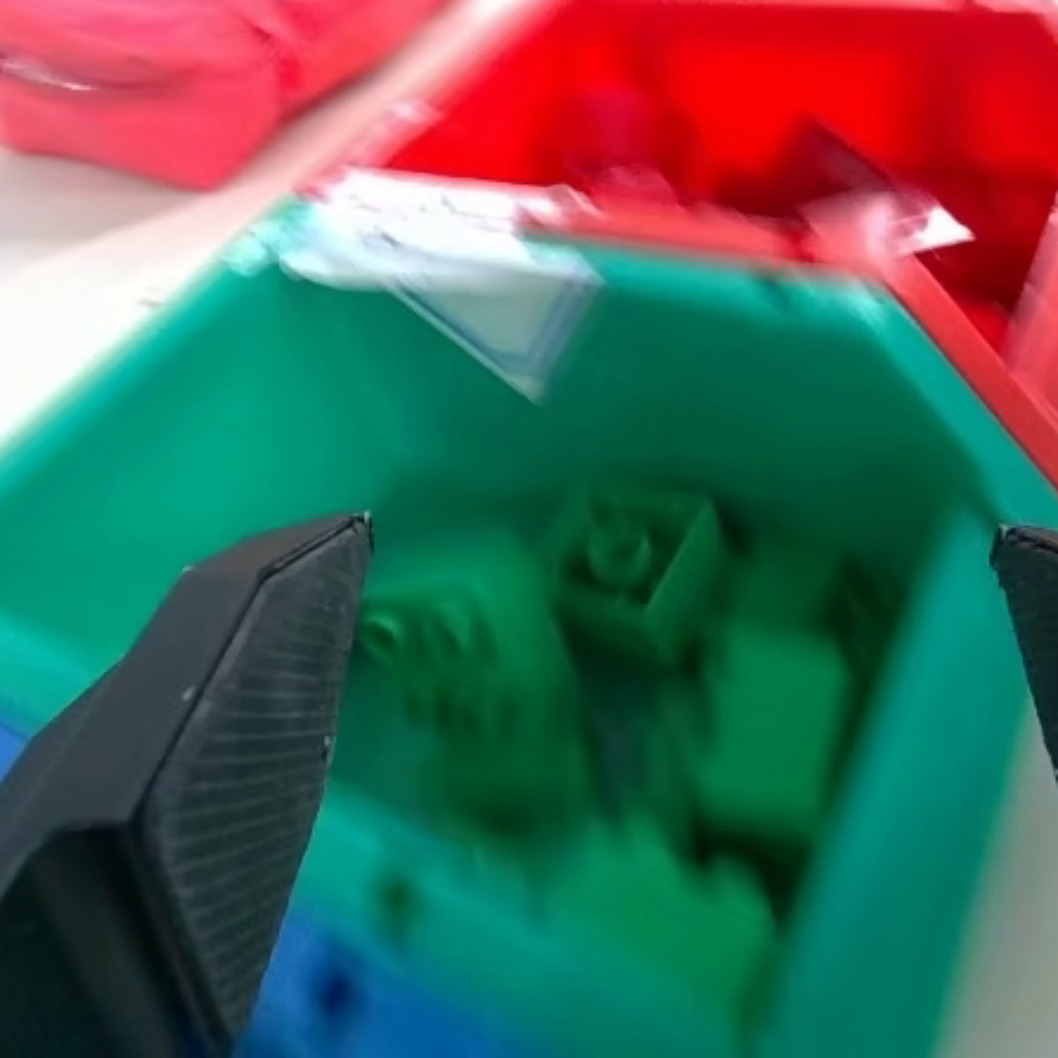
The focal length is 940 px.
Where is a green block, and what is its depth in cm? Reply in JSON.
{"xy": [633, 550], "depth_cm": 18.9}
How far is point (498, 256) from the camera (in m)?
0.179
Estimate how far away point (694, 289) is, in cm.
16.1
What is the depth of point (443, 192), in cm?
19.7
